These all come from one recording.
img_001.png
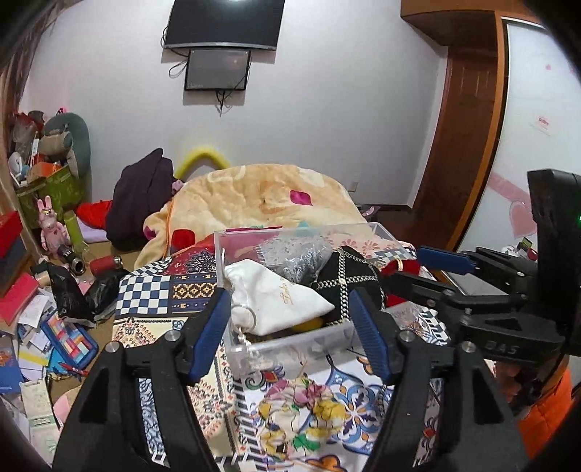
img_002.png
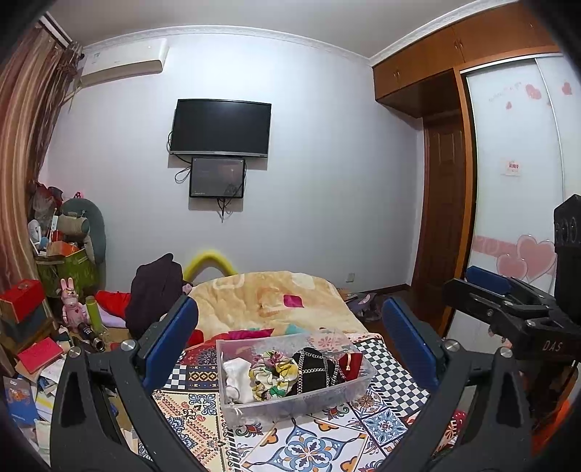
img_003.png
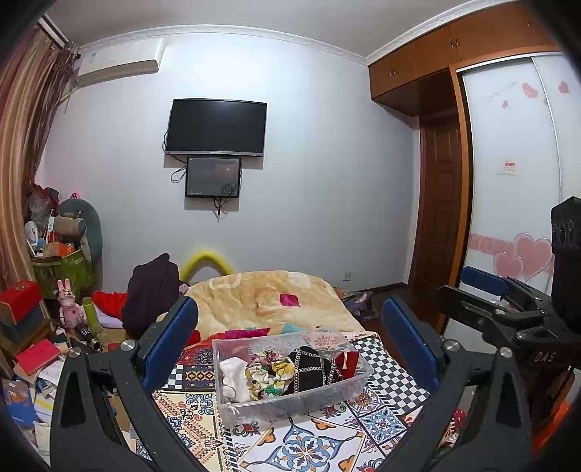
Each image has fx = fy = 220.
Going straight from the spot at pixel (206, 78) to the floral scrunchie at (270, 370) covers 192 cm.
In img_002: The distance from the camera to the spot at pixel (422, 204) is 216 cm.
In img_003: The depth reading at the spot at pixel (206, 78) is 137 cm.
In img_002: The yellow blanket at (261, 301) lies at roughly 91 cm from the camera.
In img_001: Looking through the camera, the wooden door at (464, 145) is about 147 cm away.
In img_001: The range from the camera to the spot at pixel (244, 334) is 20 cm.
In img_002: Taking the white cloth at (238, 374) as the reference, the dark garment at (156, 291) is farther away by 50 cm.
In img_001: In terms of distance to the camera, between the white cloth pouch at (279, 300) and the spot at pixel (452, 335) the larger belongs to the white cloth pouch at (279, 300).
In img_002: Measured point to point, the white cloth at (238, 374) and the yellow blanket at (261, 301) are 60 cm apart.
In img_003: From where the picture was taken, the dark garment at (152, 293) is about 80 cm away.
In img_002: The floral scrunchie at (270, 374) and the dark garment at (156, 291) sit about 75 cm from each other.
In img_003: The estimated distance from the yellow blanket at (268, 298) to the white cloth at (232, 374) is 61 cm.
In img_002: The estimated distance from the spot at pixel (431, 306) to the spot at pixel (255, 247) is 190 cm.
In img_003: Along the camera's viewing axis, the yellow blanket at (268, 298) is 92 cm out.
